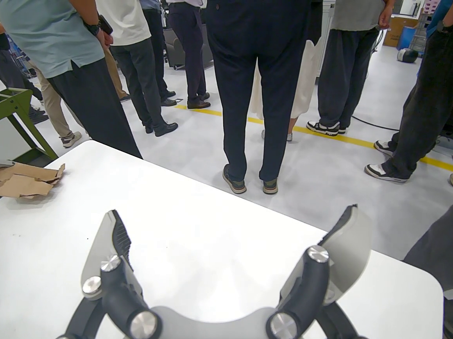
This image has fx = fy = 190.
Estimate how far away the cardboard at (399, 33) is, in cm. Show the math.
Physical size ≈ 56.1 cm
Endpoints: (396, 46), (405, 17)
Size in pixels = √((405 - 396)² + (46 - 17)²) = 30 px
Distance = focal length × physical size / size in pixels = 190 × 56.1 / 30 = 355.3 cm
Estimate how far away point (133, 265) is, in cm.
33.8
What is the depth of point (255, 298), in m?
0.283
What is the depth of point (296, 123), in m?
1.821
